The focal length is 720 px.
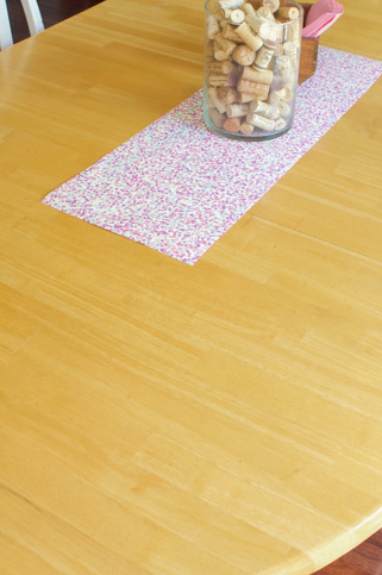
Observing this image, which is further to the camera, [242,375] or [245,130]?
[245,130]

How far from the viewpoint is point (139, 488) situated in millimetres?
658

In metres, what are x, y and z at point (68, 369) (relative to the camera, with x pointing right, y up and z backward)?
(-0.13, -0.08, -0.77)

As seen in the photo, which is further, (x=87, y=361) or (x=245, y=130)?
(x=245, y=130)

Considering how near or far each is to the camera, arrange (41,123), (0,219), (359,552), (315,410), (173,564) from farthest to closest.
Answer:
(359,552) → (41,123) → (0,219) → (315,410) → (173,564)

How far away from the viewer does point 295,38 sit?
3.37 feet

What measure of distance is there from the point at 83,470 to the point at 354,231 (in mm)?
482

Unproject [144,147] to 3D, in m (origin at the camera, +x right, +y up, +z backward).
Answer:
(-0.07, 0.22, -1.11)

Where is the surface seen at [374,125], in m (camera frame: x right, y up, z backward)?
(0.31, 0.27, -1.18)

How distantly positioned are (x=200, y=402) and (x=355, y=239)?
1.12 feet

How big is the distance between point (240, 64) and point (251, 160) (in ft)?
0.48

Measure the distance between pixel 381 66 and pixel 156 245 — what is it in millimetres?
705

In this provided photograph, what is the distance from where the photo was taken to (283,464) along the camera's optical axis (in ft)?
2.22

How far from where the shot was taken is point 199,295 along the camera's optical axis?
0.85 meters

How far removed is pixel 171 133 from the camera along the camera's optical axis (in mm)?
1144

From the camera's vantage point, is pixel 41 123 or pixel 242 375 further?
pixel 41 123

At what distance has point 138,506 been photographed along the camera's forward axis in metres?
0.65

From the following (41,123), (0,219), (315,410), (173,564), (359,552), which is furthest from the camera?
(359,552)

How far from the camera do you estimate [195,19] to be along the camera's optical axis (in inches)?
58.9

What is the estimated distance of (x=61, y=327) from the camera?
81 cm

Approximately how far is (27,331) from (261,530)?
34 centimetres

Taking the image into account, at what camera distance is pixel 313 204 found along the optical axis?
3.28ft

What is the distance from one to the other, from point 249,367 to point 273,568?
22cm
